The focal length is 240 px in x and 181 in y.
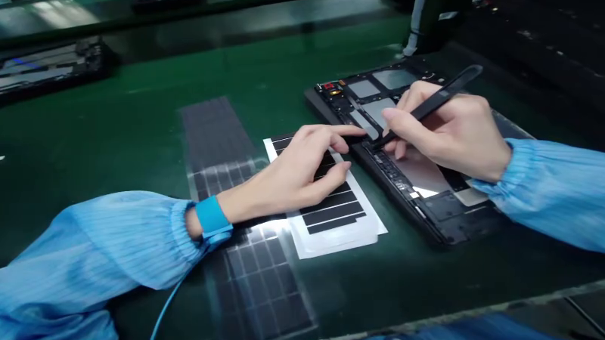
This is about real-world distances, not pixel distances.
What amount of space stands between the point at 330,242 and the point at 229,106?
24.0cm

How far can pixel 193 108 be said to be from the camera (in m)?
0.301

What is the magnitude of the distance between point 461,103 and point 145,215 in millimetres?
251

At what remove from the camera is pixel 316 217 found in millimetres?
228

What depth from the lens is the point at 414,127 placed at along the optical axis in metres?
0.174

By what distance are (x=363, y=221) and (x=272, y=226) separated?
8.2cm

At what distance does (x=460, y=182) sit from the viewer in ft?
0.710

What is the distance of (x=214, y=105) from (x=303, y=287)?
28.1 cm

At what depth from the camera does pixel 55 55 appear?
0.360 meters

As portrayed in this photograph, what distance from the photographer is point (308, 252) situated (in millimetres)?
217

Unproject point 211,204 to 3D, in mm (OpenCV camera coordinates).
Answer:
(-78, 38, 207)

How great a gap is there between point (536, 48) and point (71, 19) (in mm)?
1209

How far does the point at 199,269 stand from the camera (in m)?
0.221

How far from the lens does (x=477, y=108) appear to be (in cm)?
15.6

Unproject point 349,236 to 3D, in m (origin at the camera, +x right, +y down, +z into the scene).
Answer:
(0.039, 0.073, 0.221)

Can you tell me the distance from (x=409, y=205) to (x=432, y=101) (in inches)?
4.39

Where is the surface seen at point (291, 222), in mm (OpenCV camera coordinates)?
(-11, 62, 229)

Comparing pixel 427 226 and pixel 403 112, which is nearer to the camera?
pixel 403 112

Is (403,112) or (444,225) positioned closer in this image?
(403,112)

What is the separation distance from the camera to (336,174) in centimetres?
20.5
